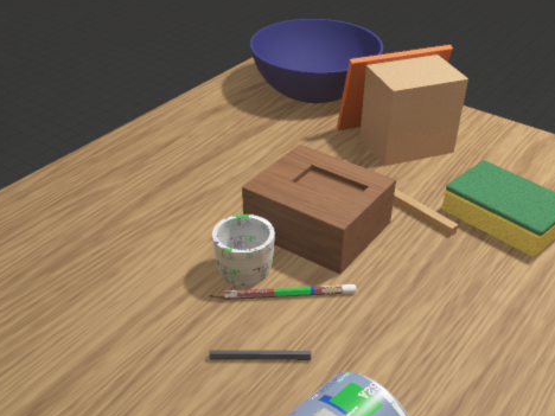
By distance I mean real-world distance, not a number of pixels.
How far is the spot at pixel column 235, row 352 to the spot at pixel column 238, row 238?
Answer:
5 inches.
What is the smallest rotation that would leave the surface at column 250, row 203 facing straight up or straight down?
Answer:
90°.
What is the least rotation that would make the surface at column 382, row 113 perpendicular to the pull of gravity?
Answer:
90°.
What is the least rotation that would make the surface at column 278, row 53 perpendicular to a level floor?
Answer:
34°.
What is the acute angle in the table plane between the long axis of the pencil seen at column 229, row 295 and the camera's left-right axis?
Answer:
4°.
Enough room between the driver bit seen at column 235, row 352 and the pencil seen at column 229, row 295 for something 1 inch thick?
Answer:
Yes.
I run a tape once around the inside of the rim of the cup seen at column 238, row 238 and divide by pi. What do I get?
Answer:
2 inches.
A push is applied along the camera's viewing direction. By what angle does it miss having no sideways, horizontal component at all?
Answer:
54°.
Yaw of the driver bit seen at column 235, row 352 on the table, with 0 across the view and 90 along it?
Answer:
1°.
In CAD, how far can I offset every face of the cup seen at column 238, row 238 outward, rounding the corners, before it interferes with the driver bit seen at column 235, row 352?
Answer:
3 inches.
